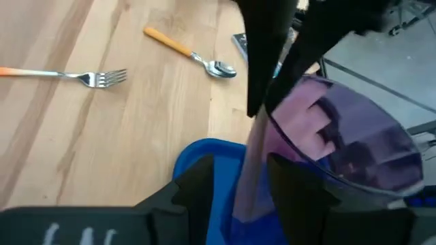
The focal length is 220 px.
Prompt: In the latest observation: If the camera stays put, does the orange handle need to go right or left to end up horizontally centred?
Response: Right

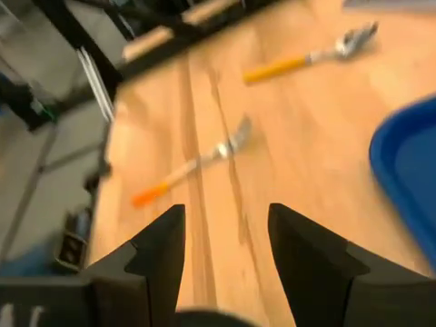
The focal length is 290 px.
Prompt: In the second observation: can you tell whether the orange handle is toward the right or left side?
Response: Left

